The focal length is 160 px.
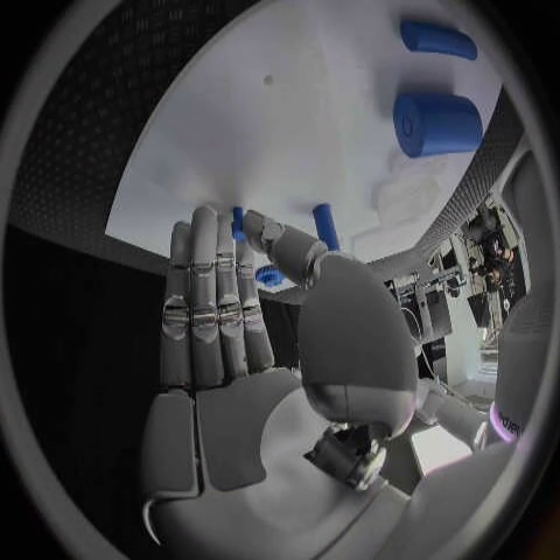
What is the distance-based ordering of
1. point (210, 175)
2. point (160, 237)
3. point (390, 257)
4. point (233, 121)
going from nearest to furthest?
point (233, 121) < point (210, 175) < point (160, 237) < point (390, 257)

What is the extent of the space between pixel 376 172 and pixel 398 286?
132.4cm

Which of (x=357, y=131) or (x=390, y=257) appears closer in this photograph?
(x=357, y=131)

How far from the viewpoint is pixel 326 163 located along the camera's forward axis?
10.8 centimetres

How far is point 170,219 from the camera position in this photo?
0.132 m

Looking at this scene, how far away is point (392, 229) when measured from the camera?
7.94 inches

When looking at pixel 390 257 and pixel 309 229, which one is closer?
pixel 309 229

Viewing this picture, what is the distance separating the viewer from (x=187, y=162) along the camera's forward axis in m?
0.088

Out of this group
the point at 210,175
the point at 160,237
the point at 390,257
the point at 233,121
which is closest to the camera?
the point at 233,121

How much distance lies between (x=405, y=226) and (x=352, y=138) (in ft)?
0.621

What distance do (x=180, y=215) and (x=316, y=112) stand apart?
0.135 meters

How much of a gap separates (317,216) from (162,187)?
0.446 ft

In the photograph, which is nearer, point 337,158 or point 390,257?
point 337,158

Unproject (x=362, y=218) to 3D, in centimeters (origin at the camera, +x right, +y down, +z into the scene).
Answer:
(11.0, -6.2, 17.7)

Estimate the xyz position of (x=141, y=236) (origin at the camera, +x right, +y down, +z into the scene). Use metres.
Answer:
(-0.156, -0.040, 0.140)

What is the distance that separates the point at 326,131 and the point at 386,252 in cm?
30.1

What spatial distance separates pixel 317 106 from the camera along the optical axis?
7.0 cm

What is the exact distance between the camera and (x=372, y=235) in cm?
21.4

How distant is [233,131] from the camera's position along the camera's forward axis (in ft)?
0.258

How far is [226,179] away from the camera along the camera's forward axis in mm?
110

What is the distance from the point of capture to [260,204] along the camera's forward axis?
141mm

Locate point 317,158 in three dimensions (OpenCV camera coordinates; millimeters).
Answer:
(32, -74, 104)

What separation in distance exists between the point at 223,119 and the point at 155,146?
0.157 ft
